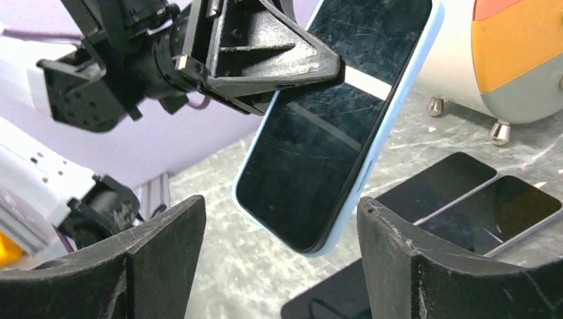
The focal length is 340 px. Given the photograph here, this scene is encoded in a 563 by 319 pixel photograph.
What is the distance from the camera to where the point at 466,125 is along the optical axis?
47.7 cm

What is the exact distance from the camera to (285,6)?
0.249m

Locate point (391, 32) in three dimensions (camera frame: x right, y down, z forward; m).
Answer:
(0.056, -0.065, 0.169)

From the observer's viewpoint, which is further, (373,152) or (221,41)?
(221,41)

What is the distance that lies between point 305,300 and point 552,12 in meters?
0.392

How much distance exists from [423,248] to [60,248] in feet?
2.555

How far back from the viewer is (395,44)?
166mm

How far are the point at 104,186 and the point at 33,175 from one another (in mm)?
76

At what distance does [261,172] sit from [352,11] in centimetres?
10.5

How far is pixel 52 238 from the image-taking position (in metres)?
0.717

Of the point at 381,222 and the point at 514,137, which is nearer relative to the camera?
the point at 381,222

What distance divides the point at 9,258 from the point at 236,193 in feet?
2.397

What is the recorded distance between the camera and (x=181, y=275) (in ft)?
0.385

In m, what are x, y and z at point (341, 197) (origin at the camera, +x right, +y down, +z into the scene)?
(0.031, 0.019, 0.169)

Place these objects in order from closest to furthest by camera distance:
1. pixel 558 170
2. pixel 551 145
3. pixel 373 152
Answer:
pixel 373 152, pixel 558 170, pixel 551 145

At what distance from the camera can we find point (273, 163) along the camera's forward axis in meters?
0.198

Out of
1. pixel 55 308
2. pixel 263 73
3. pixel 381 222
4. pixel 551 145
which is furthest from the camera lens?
pixel 551 145

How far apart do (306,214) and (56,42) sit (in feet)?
0.991

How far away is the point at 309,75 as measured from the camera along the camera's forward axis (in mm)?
186

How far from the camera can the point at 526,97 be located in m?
0.370

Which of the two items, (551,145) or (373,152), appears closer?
(373,152)

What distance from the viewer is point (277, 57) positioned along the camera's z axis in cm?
20.2

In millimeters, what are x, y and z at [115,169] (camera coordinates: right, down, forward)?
(-357, 21, 733)
